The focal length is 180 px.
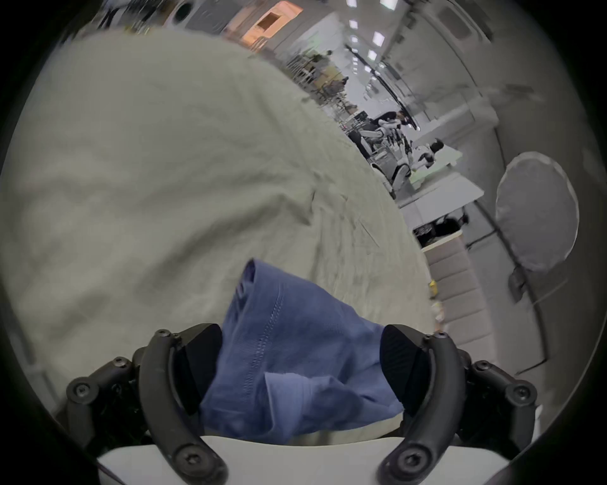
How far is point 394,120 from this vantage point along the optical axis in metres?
3.047

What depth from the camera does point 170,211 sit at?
0.098 meters

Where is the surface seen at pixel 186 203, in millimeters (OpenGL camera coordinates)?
(-84, 28, -110)

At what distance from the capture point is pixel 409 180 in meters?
3.334

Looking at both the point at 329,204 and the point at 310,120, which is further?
the point at 310,120

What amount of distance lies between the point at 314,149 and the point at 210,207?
28.6 cm

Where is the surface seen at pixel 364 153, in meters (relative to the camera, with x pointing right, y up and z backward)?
(1.326, 1.948, -3.454)

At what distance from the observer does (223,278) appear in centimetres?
11.0

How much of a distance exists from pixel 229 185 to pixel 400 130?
4.091 m

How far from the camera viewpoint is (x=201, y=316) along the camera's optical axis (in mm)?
90

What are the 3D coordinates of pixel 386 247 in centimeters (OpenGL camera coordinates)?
(20.6, -0.9, -41.6)

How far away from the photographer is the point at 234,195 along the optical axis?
14.6 centimetres

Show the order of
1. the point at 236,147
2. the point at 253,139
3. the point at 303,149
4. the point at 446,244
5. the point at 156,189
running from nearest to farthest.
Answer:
1. the point at 156,189
2. the point at 236,147
3. the point at 253,139
4. the point at 303,149
5. the point at 446,244

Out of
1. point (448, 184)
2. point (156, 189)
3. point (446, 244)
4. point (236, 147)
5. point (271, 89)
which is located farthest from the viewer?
point (448, 184)

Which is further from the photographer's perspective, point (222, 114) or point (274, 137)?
point (274, 137)

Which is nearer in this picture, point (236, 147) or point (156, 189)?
point (156, 189)

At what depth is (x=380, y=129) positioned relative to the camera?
3.226 metres

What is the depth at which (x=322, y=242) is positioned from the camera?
0.211 metres

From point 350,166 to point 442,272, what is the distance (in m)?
1.106

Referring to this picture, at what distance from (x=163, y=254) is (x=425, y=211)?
140.59 inches

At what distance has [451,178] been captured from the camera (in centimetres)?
268.9

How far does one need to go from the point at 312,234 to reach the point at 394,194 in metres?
3.084

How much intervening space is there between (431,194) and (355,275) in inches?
148.91
